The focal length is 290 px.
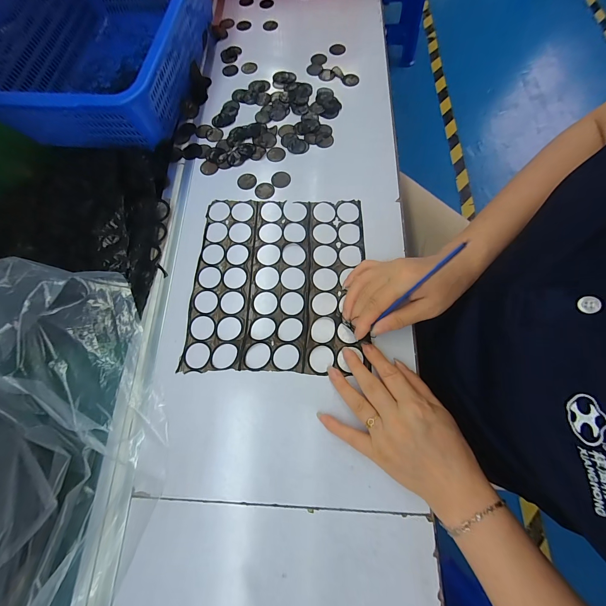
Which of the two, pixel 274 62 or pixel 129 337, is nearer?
pixel 129 337

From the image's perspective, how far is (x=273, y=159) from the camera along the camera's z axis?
1.368ft

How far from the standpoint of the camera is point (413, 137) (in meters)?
1.314

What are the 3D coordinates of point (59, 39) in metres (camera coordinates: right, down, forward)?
(-0.432, -0.465, 0.477)

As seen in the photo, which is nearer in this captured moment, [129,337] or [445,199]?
[129,337]

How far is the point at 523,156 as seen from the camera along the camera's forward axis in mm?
1266

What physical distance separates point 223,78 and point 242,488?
0.600 meters

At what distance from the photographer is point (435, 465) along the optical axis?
10.14 inches

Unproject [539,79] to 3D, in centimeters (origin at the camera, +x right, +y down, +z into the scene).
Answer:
(110.8, -105.7, 136.3)

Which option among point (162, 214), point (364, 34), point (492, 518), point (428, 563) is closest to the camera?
point (492, 518)

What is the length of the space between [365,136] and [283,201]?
0.167m

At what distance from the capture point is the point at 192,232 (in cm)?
38.4

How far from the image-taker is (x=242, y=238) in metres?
0.378

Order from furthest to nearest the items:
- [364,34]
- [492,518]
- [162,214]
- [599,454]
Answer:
[364,34] → [162,214] → [492,518] → [599,454]

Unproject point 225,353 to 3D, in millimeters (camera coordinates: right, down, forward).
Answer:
(-92, 59, 334)

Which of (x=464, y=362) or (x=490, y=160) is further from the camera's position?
(x=490, y=160)

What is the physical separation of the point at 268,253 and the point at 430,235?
333 millimetres

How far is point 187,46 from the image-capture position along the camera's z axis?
0.433 m

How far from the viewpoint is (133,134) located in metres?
0.385

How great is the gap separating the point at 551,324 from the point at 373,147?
33.7 cm

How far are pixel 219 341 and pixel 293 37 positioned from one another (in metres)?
0.627

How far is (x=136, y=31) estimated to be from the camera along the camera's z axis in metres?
0.507

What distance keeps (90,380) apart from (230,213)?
254 mm
